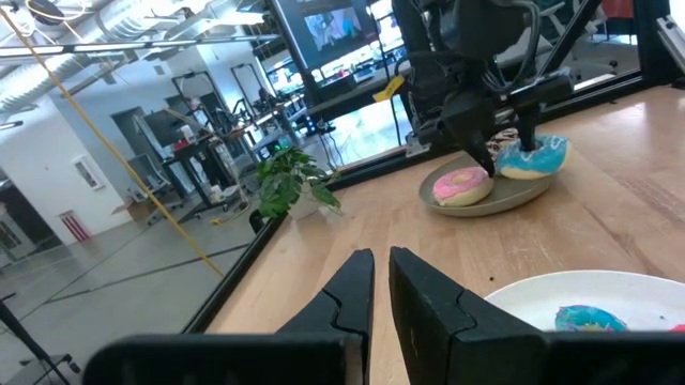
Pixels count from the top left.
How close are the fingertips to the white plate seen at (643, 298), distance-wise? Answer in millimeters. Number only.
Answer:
250
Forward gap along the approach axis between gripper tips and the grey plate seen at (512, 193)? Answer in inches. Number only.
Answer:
12.7
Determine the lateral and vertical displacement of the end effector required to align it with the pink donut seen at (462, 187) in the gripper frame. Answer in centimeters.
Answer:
14.6 right and 9.2 down
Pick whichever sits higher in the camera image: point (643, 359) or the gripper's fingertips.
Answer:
the gripper's fingertips
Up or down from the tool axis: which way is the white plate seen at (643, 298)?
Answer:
down
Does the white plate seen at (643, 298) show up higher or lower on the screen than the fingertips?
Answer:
lower
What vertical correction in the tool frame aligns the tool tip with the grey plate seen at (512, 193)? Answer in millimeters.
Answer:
92 down
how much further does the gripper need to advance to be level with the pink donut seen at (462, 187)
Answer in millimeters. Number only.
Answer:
345
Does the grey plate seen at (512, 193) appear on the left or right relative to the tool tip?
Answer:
right
